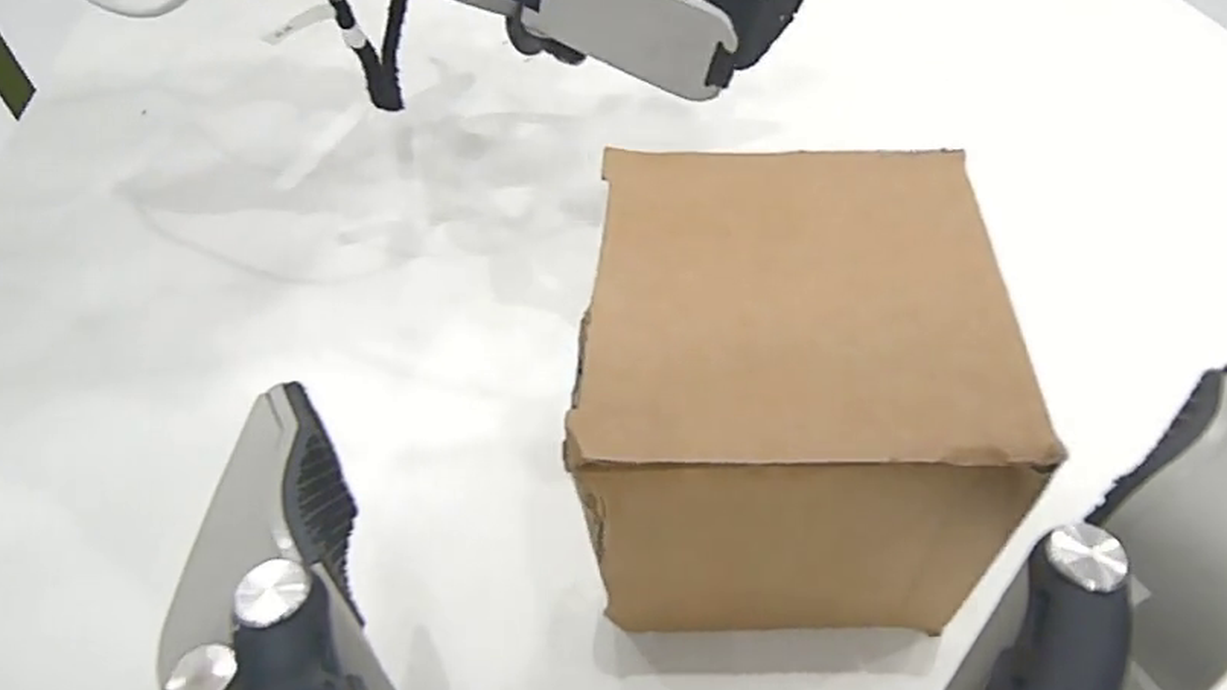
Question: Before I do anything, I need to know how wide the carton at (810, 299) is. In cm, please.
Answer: Close to 8.0 cm.

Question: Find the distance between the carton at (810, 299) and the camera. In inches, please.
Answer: The camera is 5.4 in from the carton at (810, 299).

